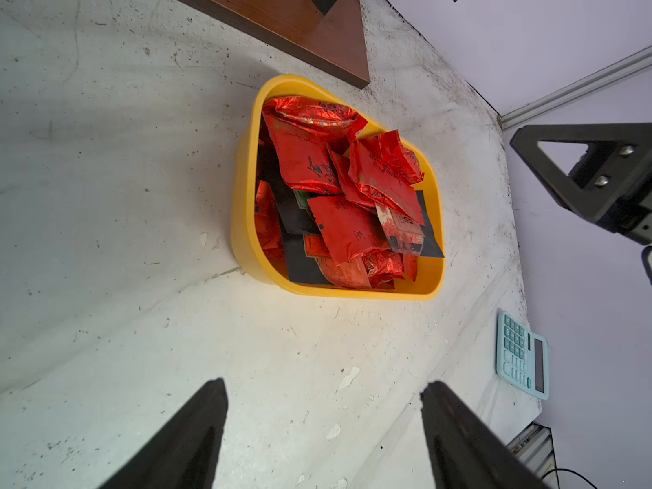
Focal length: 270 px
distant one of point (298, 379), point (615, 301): Point (615, 301)
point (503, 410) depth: 51 cm
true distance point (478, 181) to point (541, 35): 28 cm
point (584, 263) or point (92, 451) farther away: Point (584, 263)
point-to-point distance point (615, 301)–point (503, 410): 34 cm
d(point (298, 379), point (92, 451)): 14 cm
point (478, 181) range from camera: 59 cm
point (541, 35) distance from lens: 52 cm
